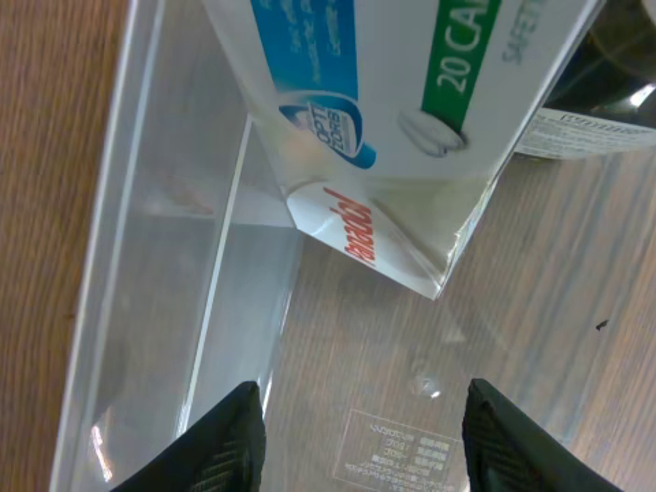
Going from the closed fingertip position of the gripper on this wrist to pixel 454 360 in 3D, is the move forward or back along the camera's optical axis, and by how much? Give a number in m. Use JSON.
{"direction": "forward", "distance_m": 0.064}

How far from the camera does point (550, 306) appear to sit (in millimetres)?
149

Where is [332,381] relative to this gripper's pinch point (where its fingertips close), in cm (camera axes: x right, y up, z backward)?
(-0.6, -1.8, -7.5)

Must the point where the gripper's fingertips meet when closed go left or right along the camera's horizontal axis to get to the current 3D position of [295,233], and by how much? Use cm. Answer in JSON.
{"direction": "left", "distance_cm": 1.9}

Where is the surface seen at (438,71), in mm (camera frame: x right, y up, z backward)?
(13, 20, -51)

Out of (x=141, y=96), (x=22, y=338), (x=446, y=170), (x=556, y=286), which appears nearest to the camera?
(x=446, y=170)

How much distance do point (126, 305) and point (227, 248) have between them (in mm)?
49

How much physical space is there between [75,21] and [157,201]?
0.07 meters

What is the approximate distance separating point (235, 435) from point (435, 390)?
0.10 meters

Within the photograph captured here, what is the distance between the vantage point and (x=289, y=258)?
0.545 feet

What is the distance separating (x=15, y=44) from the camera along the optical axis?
6.89 inches

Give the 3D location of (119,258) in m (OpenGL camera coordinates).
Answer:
(-0.080, -0.005, -0.179)

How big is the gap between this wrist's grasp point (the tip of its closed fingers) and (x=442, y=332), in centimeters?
7.2

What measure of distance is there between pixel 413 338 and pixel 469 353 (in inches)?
0.83

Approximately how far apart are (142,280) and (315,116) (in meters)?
0.13

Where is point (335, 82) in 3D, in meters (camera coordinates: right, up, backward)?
(0.001, 0.023, -0.061)

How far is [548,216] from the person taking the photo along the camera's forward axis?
5.72 inches

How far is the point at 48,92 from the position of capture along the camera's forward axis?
0.17 meters

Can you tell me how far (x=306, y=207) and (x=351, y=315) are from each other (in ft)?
0.23

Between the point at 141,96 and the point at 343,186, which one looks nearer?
the point at 343,186

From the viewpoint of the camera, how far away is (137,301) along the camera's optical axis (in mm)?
181

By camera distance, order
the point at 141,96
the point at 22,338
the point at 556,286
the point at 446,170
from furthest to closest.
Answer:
1. the point at 22,338
2. the point at 141,96
3. the point at 556,286
4. the point at 446,170

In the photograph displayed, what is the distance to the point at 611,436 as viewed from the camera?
0.15 meters

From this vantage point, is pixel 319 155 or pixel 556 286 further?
pixel 556 286

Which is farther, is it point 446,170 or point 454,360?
point 454,360

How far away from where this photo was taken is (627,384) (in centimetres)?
14.7

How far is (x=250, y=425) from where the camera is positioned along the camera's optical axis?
0.287 feet
